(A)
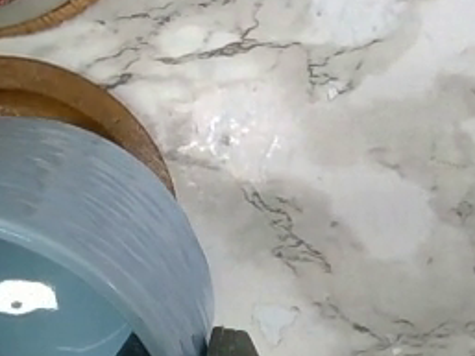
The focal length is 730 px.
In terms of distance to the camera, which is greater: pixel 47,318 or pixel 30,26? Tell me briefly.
Pixel 30,26, it's more distant.
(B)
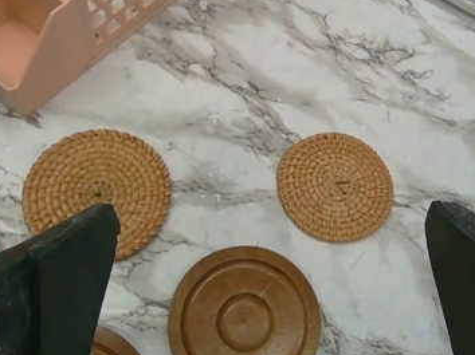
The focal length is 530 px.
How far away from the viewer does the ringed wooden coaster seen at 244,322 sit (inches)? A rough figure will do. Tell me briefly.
The ringed wooden coaster seen at 244,322 sits about 15 in away.
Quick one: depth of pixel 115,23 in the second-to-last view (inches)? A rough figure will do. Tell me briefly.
Its depth is about 9 in.
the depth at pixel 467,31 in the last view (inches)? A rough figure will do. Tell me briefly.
It's about 21 in away.
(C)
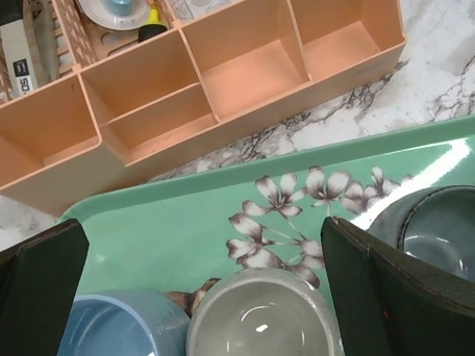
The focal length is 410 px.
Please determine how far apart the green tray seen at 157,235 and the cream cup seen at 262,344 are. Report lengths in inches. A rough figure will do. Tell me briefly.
Around 5 in, point to point.
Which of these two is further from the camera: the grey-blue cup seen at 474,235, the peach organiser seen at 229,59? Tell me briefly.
The more distant is the peach organiser.
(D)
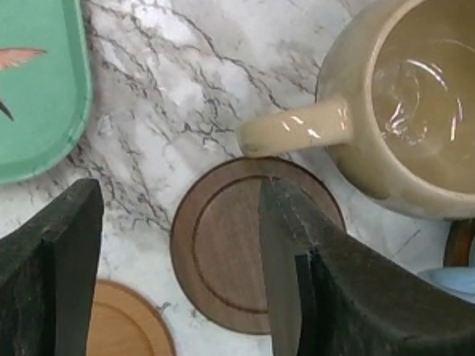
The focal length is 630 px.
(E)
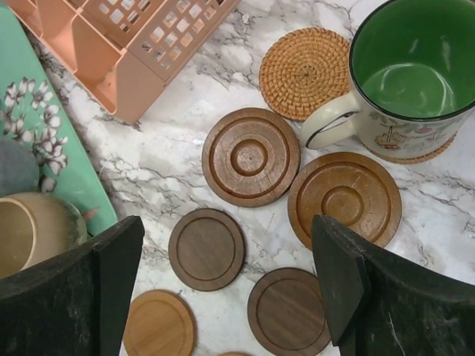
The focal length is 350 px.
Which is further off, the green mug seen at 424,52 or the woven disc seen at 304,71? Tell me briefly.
I'd go with the woven disc.
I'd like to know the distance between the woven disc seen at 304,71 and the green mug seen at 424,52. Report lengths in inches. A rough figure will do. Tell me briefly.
Approximately 5 in.
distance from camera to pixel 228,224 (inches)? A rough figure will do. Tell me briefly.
I'd say 15 in.
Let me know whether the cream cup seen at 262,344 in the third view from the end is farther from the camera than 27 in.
No.
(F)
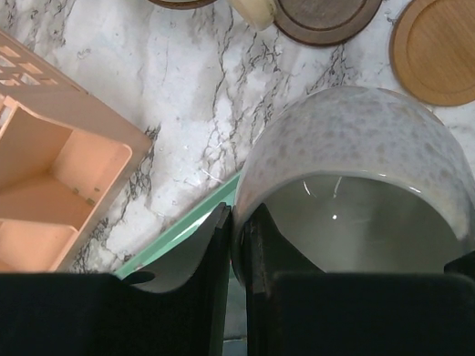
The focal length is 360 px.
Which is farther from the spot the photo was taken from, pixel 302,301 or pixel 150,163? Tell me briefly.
Pixel 150,163 sits farther back.
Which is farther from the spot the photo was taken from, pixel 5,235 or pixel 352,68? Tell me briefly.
That would be pixel 5,235.
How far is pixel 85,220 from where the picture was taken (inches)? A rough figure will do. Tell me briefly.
Maybe 12 in.
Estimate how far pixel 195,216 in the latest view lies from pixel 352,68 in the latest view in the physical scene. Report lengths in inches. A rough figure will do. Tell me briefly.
They're about 7 in apart.
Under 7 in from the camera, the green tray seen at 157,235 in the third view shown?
No.
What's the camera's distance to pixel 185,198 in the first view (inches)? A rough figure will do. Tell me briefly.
Estimated at 10 in.
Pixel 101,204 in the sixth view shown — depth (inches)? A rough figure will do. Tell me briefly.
About 11 in.
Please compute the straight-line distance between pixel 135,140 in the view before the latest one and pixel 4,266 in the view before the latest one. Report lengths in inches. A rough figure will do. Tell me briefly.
Around 8 in, point to point.
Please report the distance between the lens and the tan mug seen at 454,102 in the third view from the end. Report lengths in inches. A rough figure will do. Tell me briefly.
Estimated at 12 in.
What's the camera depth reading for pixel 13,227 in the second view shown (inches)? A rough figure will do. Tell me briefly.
It's about 16 in away.
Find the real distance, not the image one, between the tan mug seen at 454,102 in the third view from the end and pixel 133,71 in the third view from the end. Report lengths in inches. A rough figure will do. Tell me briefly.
About 6 in apart.
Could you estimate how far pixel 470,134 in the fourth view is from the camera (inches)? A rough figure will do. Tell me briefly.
About 12 in from the camera.
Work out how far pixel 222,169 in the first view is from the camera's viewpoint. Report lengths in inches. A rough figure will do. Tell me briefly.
About 10 in from the camera.
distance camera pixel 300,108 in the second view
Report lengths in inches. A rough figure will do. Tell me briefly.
Estimated at 18 in.
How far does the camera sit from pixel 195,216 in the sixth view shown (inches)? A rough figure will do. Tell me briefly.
About 12 in.
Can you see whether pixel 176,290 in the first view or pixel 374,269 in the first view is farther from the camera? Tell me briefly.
Pixel 374,269 in the first view is farther.
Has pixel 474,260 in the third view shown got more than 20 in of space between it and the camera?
No.
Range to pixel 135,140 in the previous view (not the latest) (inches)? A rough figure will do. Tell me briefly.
I'd say 17 in.
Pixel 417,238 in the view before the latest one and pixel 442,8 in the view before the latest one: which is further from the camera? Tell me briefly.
That would be pixel 417,238 in the view before the latest one.
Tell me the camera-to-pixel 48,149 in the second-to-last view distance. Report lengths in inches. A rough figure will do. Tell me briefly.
It's roughly 18 in from the lens.
